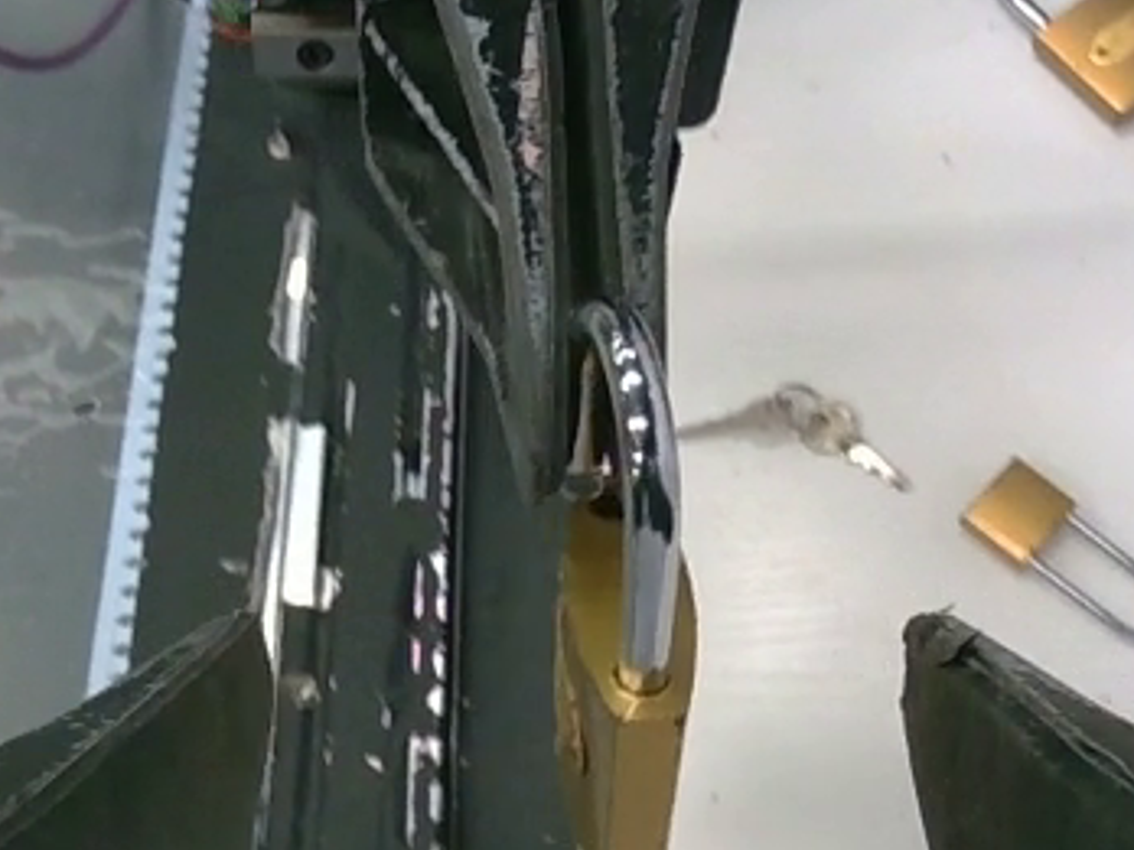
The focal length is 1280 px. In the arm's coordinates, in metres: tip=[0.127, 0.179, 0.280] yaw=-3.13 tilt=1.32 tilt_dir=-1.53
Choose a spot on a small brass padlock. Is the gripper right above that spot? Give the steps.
Small brass padlock: pixel (1060, 532)
Going straight down, the gripper lands at: (591, 652)
Gap right in the picture ≈ 0.132 m
Gap up in the picture ≈ 0.120 m
Picture right, in the arm's axes = (cos(yaw), sin(yaw)) = (cos(-3.13), sin(-3.13)) = (-1.000, -0.012)
Picture up, in the arm's axes = (-sin(yaw), cos(yaw)) = (0.012, -1.000)
Move = gap right × picture right + gap up × picture up = 0.132 × (-1.000, -0.012) + 0.120 × (0.012, -1.000) = (-0.131, -0.122) m
Target = tip + move = (0.127, 0.179) + (-0.131, -0.122) = (-0.004, 0.057) m
Distance to move = √((-0.131)² + (-0.122)²) = 0.179 m
Lined up (within 0.02 m)? 0.179 ≥ 0.02, so no
